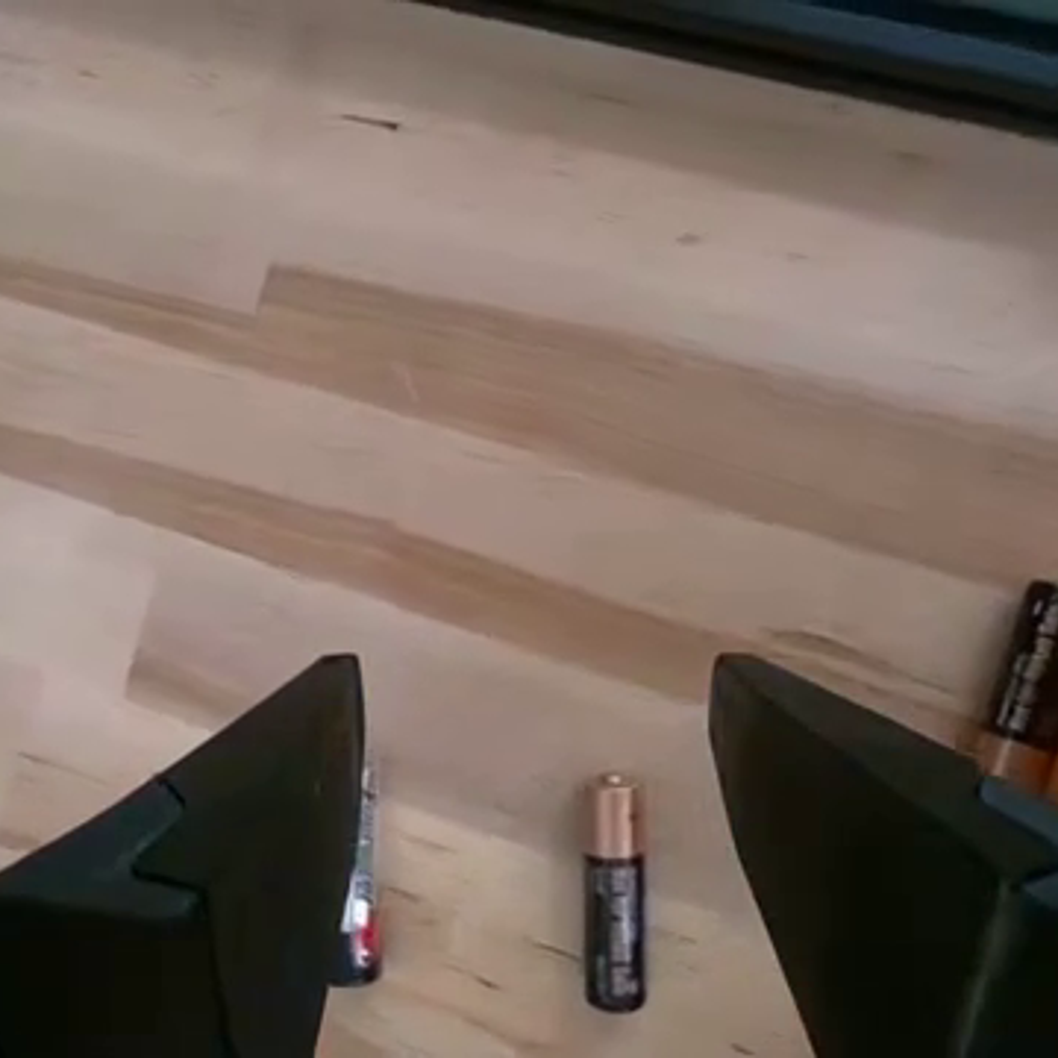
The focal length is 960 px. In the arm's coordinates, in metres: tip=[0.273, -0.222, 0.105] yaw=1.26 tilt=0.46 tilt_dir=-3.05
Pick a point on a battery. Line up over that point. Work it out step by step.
Battery: at (1053, 627)
Where the gripper would land: (604, 643)
Gap right in the image ≈ 0.092 m
Gap up in the image ≈ 0.004 m
Image right, in the arm's axes = (cos(yaw), sin(yaw)) = (cos(1.26), sin(1.26)) = (0.306, 0.952)
Image up, in the arm's axes = (-sin(yaw), cos(yaw)) = (-0.952, 0.306)
Move = gap right × image right + gap up × image up = 0.092 × (0.306, 0.952) + 0.004 × (-0.952, 0.306) = (0.024, 0.089) m
New position = tip + move = (0.273, -0.222) + (0.024, 0.089) = (0.297, -0.133) m
Distance to move = √(0.024² + 0.089²) = 0.092 m
Lined up already (within 0.02 m)? 0.092 ≥ 0.02, so no
